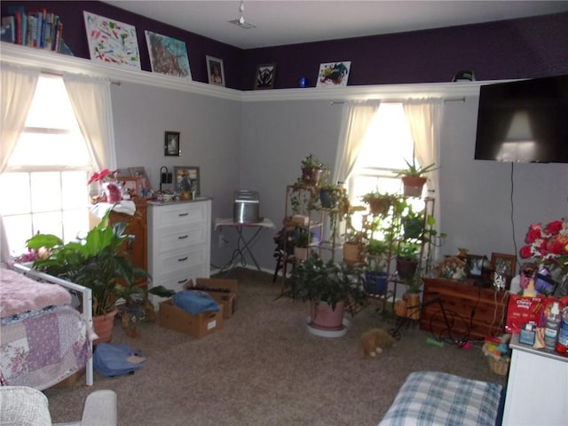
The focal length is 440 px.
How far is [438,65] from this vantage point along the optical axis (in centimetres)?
405

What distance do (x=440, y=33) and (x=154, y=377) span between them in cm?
372

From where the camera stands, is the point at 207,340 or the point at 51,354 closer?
the point at 51,354

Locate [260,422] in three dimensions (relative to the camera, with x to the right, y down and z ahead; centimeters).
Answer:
(-13, 114, 239)

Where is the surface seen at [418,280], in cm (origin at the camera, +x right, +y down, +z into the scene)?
(119, 60, 387)

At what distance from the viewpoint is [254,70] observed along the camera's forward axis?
5.17m

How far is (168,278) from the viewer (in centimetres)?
401

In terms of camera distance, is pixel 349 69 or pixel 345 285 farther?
pixel 349 69

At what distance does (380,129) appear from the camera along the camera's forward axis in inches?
173

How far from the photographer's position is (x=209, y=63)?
4.76m

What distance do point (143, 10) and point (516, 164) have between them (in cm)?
348

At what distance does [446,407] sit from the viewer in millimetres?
1902

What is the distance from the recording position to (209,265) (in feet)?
14.5

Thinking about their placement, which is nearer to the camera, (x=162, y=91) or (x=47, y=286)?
(x=47, y=286)

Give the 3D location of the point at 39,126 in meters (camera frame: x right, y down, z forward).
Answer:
(-1.88, -0.67, 3.38)

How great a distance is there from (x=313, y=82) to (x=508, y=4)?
1967mm

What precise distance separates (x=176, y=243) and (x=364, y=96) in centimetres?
232

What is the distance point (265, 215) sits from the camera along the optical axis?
521 centimetres

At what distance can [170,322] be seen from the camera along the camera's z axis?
3.47 metres

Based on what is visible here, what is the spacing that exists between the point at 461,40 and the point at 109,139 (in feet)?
10.6

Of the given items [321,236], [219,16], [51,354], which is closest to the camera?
[51,354]

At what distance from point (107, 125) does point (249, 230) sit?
84.3 inches

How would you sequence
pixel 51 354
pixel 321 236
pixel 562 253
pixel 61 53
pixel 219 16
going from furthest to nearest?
pixel 321 236 > pixel 219 16 > pixel 61 53 > pixel 51 354 > pixel 562 253
